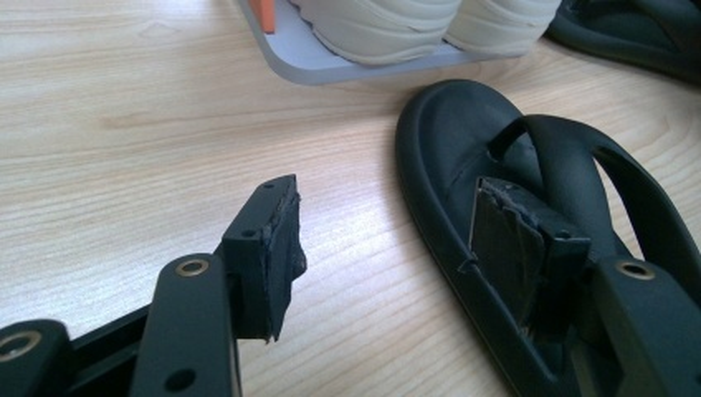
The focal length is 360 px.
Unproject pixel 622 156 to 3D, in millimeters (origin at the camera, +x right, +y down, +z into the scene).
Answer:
(137, -21, 180)

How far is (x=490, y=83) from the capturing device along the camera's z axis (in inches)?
10.83

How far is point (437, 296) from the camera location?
17.9 centimetres

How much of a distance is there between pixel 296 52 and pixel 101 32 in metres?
0.103

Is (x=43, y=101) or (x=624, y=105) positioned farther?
(x=624, y=105)

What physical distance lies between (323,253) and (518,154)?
13.5 cm

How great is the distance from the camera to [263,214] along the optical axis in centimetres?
8.2

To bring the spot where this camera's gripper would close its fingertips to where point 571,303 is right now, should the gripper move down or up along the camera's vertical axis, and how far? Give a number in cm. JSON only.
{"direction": "down", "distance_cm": 2.0}

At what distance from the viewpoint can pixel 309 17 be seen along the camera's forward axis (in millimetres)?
219

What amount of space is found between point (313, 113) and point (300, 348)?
0.414 ft

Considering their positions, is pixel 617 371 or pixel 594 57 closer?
pixel 617 371

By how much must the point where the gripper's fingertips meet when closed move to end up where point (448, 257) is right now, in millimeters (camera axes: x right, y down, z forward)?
(38, 26, 62)

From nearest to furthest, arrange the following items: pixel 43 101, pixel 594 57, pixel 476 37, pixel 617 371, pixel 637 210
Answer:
pixel 617 371 < pixel 43 101 < pixel 637 210 < pixel 476 37 < pixel 594 57

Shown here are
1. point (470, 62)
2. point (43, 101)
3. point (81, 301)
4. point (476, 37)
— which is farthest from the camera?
point (470, 62)

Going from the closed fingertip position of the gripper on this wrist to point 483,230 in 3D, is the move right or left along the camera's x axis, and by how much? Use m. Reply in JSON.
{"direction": "right", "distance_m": 0.027}

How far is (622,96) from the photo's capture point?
0.330 m

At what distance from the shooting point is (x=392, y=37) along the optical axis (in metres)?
0.200

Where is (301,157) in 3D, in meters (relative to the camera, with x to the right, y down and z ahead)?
(-0.026, -0.022, 0.192)

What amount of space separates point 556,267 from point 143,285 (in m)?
0.144

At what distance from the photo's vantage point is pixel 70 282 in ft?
0.442

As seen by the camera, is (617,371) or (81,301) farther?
(81,301)

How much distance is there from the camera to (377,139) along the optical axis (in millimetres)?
214

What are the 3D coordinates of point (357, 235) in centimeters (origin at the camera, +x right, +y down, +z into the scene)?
(0.4, 1.9, 18.1)

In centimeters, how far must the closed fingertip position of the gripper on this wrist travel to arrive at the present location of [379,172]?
9.3

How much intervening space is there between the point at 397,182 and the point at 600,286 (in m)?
0.142

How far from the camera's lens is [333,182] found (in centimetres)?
19.1

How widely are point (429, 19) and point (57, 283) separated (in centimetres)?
21.1
